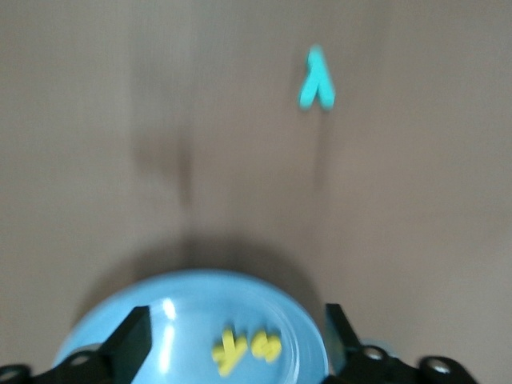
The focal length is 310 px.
I need to center on the blue plate near (196, 304). Shift left or right?
a: right
b: left
b
Distance the end effector must still advance to draw level with the blue plate near (196, 304)?
a: 58 millimeters
b: 29 millimeters
a
